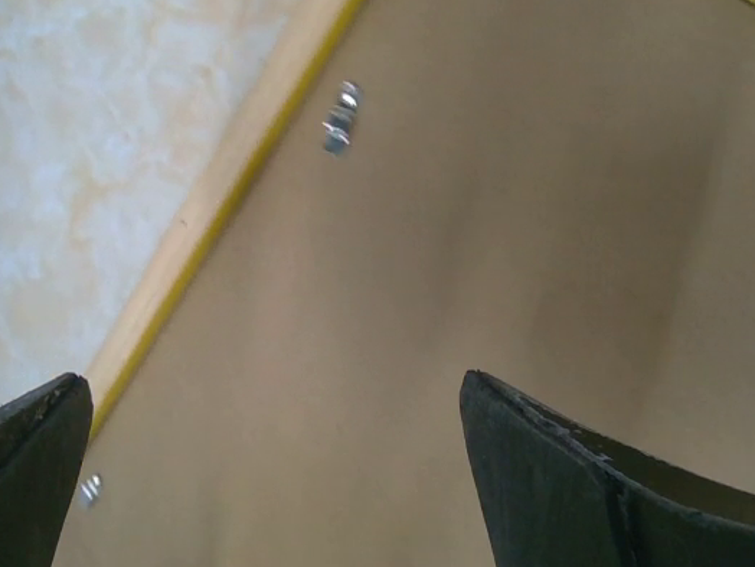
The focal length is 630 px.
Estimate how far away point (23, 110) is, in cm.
30.8
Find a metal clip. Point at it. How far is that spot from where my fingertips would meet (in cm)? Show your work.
Where the fingertips would meet: at (274, 383), depth ≈ 14.9 cm
Metal clip: at (339, 123), depth ≈ 21.7 cm
Forward = object depth - fingertip depth = 21.7 - 14.9 = 6.8 cm
Right of the fingertips ≈ 2.1 cm
Down from the fingertips ≈ -8.1 cm
Straight-line distance = √(forward² + right² + down²) = √(6.8² + 2.1² + (-8.1)²) = 10.8 cm
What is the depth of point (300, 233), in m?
0.230
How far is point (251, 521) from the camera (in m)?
0.260
